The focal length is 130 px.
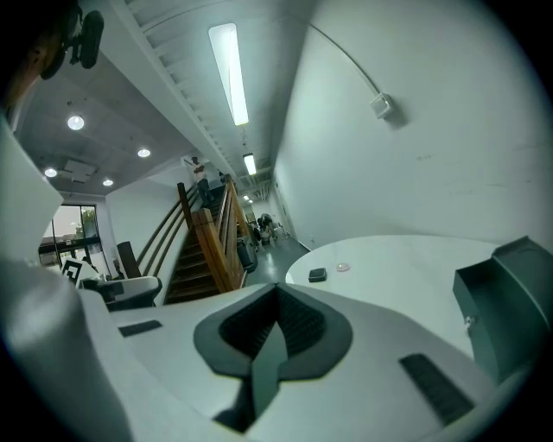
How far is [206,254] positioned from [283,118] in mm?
1934

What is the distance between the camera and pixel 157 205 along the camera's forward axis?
221.1cm

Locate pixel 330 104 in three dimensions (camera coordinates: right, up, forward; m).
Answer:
(0.371, 0.764, 0.668)

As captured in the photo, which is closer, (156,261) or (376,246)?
(376,246)

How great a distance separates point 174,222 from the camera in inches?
99.20

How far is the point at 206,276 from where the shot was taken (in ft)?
5.685

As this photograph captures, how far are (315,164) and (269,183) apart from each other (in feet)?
11.123

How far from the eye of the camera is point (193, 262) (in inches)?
87.82

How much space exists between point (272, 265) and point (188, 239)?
212.1 cm

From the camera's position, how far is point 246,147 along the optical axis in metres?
2.618

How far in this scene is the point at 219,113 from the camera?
145.8cm

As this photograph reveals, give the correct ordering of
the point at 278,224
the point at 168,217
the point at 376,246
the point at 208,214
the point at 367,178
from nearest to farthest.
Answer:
the point at 376,246, the point at 367,178, the point at 208,214, the point at 168,217, the point at 278,224

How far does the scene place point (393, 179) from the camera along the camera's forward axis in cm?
48.0

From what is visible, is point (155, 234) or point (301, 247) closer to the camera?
point (155, 234)

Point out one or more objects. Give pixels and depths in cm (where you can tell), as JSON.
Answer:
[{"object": "compact", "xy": [317, 275], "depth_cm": 44.4}, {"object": "box", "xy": [510, 294]}]

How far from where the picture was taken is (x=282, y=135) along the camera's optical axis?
1859 mm

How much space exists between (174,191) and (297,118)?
3448 millimetres

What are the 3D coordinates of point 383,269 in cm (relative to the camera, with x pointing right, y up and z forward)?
(35.5, -16.8, 33.8)
